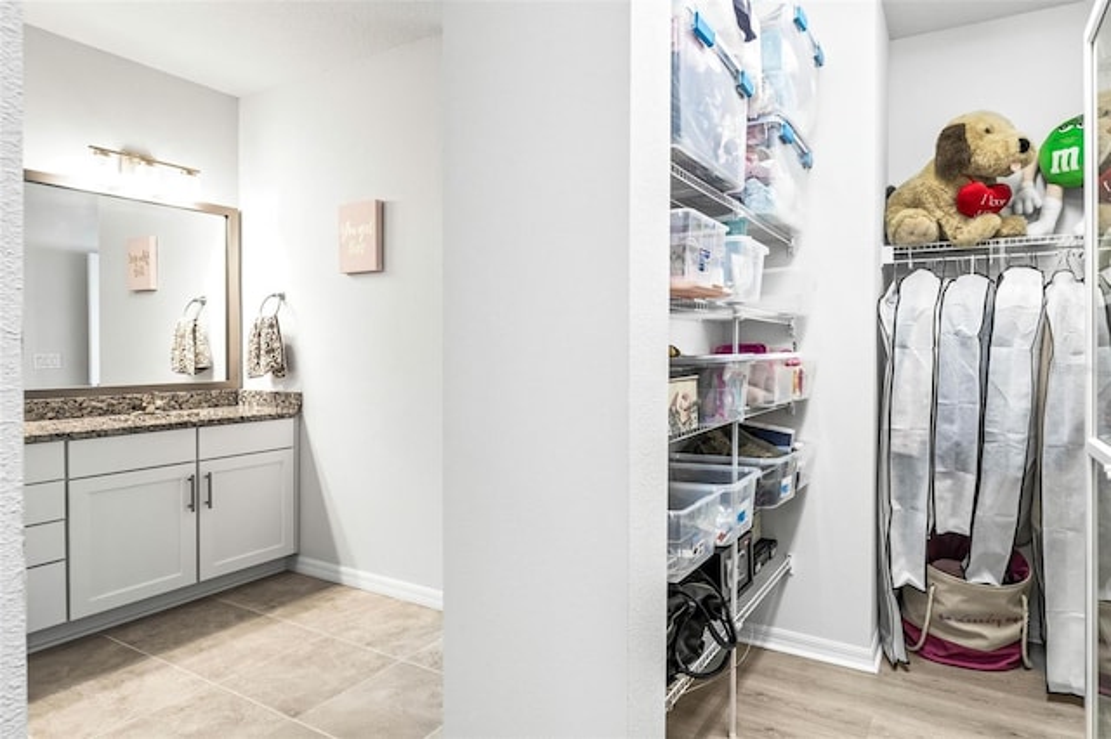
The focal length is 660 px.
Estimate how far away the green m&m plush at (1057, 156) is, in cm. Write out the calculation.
Endpoints: (1071, 117), (1071, 188)
Real size ≈ 27.0 cm
Size in the image = 188 - 117 = 71 px
Distance from the camera = focal length * real size / size in the image = 660 * 27.0 / 71 = 251.0 cm
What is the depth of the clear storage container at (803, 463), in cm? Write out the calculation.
Endpoints: (802, 441), (802, 489)
Real size ≈ 18.9 cm
Size in the image = 489 - 441 = 48 px
Distance from the camera = focal length * real size / size in the image = 660 * 18.9 / 48 = 259.9 cm
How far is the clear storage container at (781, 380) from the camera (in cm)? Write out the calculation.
Endpoints: (747, 379), (808, 379)
Real size ≈ 19.5 cm
Size in the image = 808 - 747 = 61 px
Distance from the camera = focal length * real size / size in the image = 660 * 19.5 / 61 = 211.0 cm
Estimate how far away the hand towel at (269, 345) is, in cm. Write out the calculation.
Endpoints: (276, 312), (275, 377)
Real size ≈ 34.2 cm
Size in the image = sqrt((276 - 275)^2 + (377 - 312)^2) = 65 px
Distance from the camera = focal length * real size / size in the image = 660 * 34.2 / 65 = 347.3 cm
